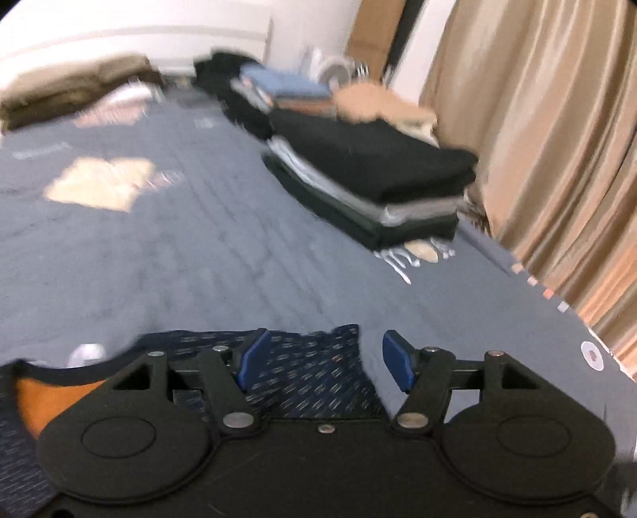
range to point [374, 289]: 36.3 cm
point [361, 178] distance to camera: 40.5 cm
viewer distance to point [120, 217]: 35.0 cm
